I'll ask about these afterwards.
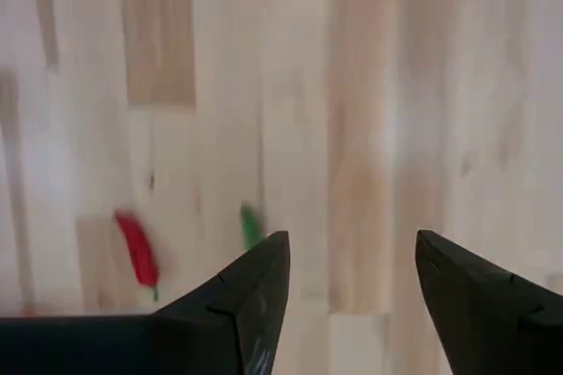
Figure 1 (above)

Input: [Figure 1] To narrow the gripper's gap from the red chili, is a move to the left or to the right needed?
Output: Left
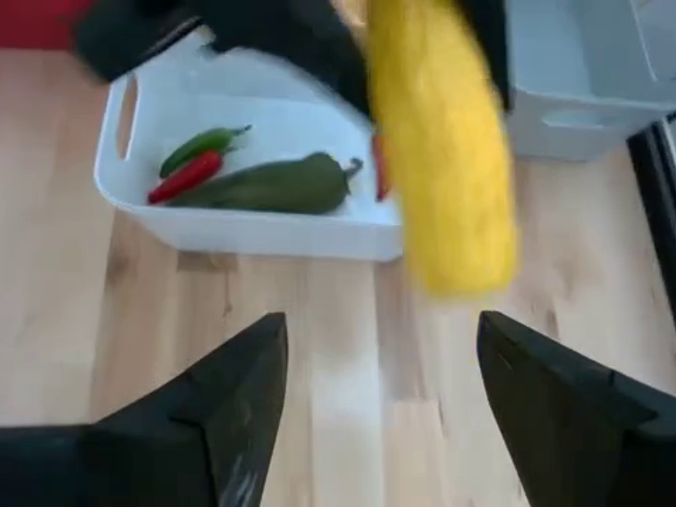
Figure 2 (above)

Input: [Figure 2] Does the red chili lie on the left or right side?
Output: Left
